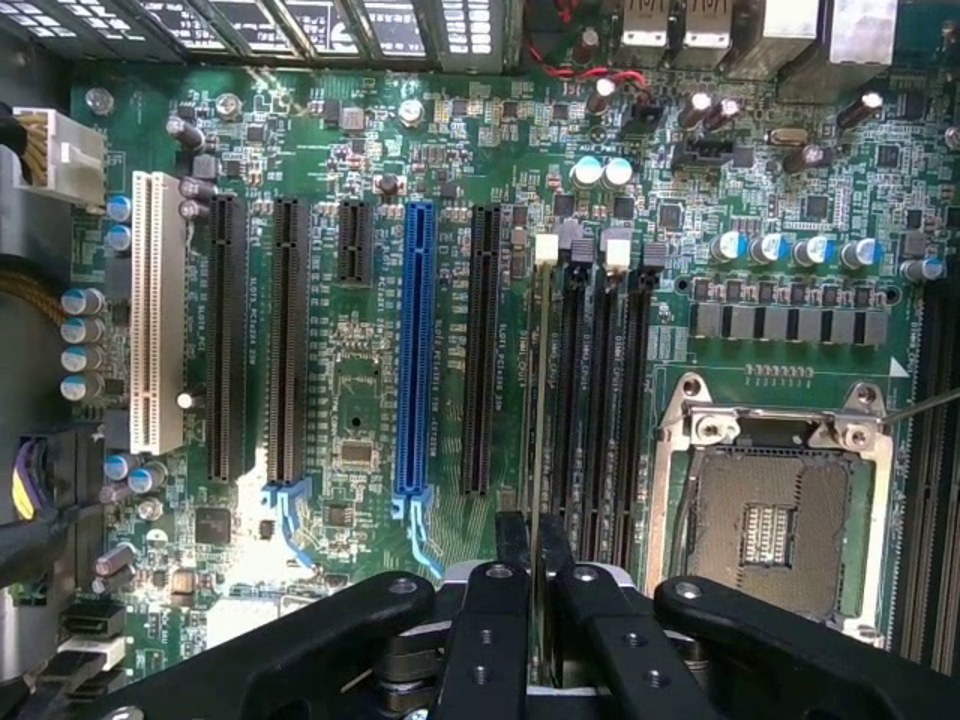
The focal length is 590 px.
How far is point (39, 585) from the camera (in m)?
0.168
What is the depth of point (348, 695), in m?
0.095
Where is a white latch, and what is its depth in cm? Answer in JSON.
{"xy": [543, 249], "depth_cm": 16.9}
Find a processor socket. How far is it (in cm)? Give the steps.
Pixel: (765, 525)
Edge pixels: (650, 498), (886, 514)
Apparent size = √((886 − 650)² + (514 − 498)²) = 237 px
Real size ≈ 7.7 cm
Depth = focal length × real size ÷ apparent size = 590 × 7.7 ÷ 237 = 19.2 cm
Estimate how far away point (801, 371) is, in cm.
18.7
